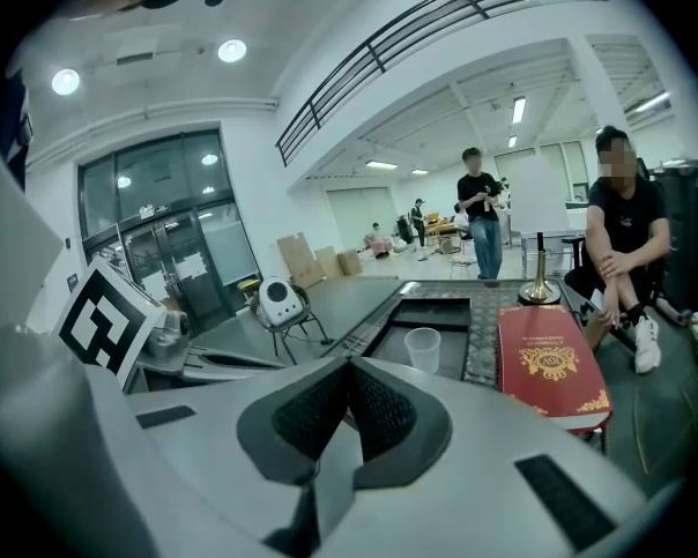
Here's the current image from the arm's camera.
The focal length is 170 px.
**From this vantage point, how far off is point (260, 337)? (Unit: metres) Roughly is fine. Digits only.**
2.2

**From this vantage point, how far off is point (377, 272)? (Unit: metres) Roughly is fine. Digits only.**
4.2

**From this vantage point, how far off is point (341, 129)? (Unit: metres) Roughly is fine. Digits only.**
2.2

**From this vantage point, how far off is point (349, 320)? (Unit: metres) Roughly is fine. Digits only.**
2.1

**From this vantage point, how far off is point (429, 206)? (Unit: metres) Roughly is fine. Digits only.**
5.4

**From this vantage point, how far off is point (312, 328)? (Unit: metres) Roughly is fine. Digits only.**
2.0

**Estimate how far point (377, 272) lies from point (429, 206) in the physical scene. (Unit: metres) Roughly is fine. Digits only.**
3.4

